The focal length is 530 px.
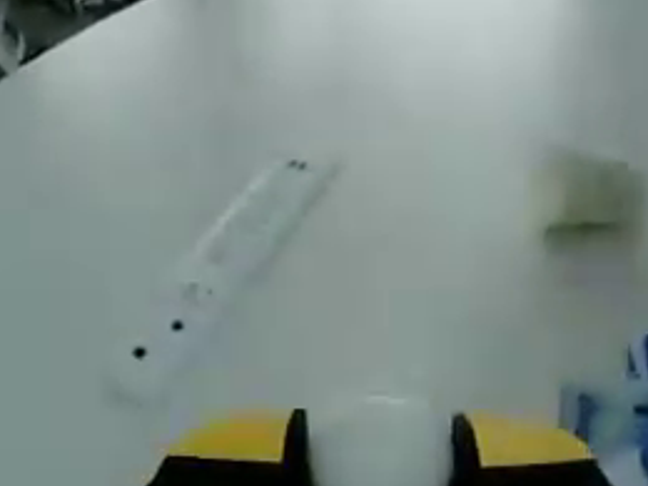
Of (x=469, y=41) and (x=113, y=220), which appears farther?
(x=469, y=41)

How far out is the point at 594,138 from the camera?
0.444 m

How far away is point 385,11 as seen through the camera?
0.696 metres

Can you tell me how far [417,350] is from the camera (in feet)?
1.075

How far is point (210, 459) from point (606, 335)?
29.6cm

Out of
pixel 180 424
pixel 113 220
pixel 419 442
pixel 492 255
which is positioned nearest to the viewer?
pixel 419 442

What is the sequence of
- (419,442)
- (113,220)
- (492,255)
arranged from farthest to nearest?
(113,220)
(492,255)
(419,442)

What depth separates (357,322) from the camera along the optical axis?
0.348 metres

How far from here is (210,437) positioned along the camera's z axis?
0.099 metres

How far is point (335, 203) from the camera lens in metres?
0.430

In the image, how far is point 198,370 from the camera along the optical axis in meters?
0.338

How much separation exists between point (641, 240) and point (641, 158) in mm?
107

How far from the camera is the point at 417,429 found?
10.4cm

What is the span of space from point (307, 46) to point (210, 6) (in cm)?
26.9

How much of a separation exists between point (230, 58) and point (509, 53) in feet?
1.154

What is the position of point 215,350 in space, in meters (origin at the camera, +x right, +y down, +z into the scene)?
(-0.074, 0.073, 0.348)

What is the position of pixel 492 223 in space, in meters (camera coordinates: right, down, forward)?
(0.127, -0.014, 0.390)

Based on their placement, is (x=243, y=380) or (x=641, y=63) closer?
(x=243, y=380)

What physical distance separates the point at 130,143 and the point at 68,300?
20.9cm

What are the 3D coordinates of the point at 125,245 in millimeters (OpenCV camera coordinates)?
(-168, 6, 428)

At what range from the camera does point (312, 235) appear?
410mm

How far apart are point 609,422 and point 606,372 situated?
0.042m

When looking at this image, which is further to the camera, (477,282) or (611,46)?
(611,46)
